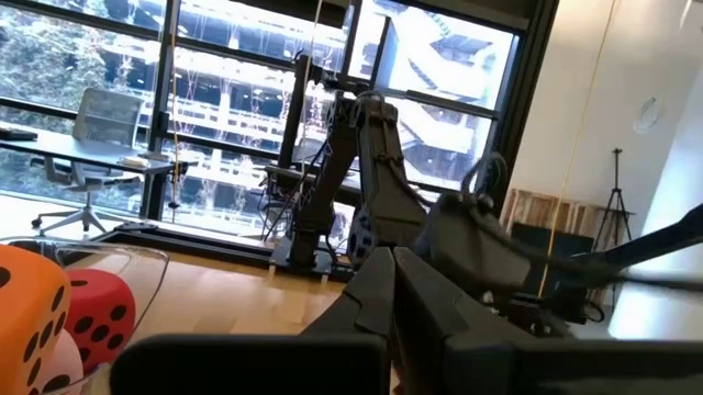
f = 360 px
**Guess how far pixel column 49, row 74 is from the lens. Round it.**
2.4 m

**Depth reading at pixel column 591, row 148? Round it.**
2.5 m

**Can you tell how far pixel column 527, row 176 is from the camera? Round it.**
2.5 m

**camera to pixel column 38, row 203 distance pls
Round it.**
2.5 m

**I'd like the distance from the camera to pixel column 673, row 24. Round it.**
2.3 m

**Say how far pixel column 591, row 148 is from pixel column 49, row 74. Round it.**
3.7 m

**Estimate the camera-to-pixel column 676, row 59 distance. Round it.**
2.4 m

